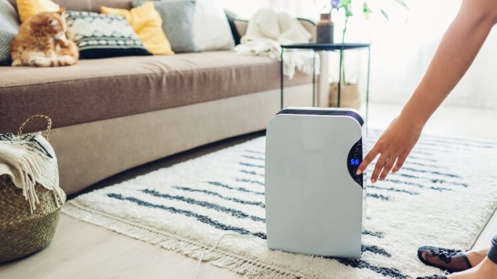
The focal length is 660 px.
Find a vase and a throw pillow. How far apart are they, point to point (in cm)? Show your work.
Vase: pixel (325, 30), depth: about 359.4 cm
Throw pillow: pixel (103, 35), depth: about 343.0 cm
Gap across the image: about 118.2 cm
Depth gap = 359.4 - 343.0 = 16.4 cm
Straight-line distance = sqrt(gap across the image^2 + depth gap^2) = sqrt(118.2^2 + 16.4^2) = 119.3 cm
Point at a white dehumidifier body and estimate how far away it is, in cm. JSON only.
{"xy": [315, 182], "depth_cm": 222.1}
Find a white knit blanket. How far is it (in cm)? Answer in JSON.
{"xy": [275, 36], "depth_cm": 413.8}
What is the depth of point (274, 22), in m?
4.175
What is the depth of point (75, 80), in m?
2.736
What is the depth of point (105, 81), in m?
2.832
